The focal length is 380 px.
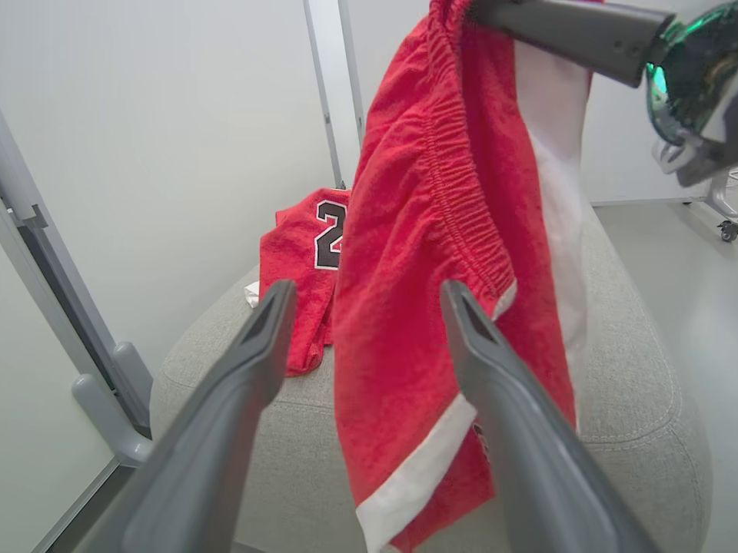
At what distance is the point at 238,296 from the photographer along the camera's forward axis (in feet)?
1.663

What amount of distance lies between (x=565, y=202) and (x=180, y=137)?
81.0cm

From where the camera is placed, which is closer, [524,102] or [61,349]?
[524,102]

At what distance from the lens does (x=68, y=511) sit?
1.876 ft

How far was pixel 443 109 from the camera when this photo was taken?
149 millimetres

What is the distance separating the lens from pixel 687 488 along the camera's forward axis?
0.843ft

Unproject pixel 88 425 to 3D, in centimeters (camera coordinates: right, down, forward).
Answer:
(-45.1, 24.0, 60.6)

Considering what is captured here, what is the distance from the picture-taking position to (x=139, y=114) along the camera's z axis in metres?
0.673

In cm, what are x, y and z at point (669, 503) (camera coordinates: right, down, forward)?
(21.2, 16.1, 25.4)

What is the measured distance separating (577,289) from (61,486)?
29.59 inches

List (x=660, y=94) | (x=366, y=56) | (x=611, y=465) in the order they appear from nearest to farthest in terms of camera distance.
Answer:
1. (x=660, y=94)
2. (x=611, y=465)
3. (x=366, y=56)

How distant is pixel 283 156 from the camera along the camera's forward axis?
112.8 cm

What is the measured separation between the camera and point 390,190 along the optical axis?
0.538ft

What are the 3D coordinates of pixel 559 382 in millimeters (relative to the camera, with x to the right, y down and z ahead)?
(81, 46, 159)

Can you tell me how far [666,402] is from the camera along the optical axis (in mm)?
279

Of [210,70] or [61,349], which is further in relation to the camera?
[210,70]

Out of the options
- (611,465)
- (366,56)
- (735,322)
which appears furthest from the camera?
(366,56)

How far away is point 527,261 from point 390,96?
98mm

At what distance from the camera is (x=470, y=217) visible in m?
0.147

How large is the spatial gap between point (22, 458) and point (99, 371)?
0.156 m

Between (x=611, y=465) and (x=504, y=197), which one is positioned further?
(x=611, y=465)

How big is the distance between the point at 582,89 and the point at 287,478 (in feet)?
1.221

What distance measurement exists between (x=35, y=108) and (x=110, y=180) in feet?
0.460
